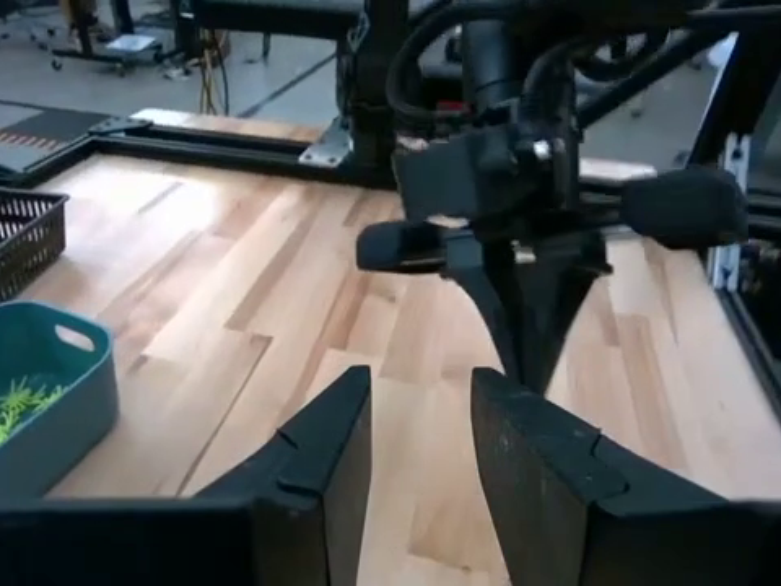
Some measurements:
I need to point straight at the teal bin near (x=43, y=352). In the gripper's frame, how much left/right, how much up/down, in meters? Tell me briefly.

Go 0.232 m left and 0.098 m down.

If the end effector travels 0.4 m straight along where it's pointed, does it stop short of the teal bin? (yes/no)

No

